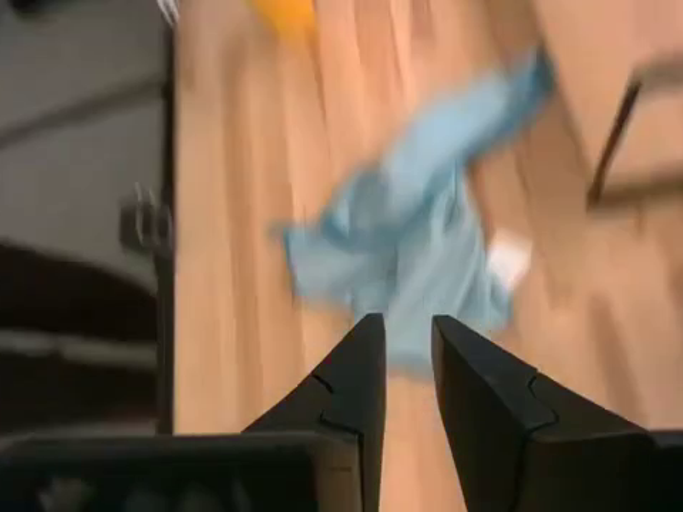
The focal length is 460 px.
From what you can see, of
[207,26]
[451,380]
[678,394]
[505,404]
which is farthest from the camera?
[207,26]

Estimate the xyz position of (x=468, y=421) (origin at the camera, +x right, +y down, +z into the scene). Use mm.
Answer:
(22, 29, 79)

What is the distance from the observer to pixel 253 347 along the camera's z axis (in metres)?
0.449

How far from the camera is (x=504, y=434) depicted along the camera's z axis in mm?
65

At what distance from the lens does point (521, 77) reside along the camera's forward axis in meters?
0.416

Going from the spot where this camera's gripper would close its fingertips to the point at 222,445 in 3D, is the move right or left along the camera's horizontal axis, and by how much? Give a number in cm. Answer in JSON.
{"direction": "left", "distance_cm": 2.8}

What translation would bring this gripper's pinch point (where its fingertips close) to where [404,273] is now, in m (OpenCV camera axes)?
(0.033, -0.004, 0.264)

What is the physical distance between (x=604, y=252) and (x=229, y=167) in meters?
0.381

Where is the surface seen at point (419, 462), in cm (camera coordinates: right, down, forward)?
(6.3, 16.8, 37.1)

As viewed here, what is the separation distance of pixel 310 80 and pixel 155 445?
518 millimetres

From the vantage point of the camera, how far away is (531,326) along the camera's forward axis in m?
0.368

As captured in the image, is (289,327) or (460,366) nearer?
(460,366)

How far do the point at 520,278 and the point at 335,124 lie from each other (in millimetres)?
245

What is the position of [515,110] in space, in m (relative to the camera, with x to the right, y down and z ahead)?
(0.161, -0.134, 0.415)

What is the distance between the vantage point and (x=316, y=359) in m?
0.424

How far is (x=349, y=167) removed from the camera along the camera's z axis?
46.5cm

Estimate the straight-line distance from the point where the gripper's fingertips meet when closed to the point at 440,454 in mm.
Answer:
301

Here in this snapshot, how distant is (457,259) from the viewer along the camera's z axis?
36.4cm

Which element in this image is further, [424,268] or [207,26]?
[207,26]

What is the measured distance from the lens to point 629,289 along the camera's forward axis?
350mm

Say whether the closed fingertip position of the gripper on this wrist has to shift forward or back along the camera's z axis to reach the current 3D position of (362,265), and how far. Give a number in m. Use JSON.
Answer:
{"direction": "forward", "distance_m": 0.297}

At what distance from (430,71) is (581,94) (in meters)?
0.157

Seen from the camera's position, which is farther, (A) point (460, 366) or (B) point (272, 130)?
(B) point (272, 130)

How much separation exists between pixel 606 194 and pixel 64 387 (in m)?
0.922

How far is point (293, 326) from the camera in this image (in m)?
0.441

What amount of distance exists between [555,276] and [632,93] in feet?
0.513

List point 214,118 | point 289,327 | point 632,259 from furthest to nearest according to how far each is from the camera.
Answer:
1. point 214,118
2. point 289,327
3. point 632,259
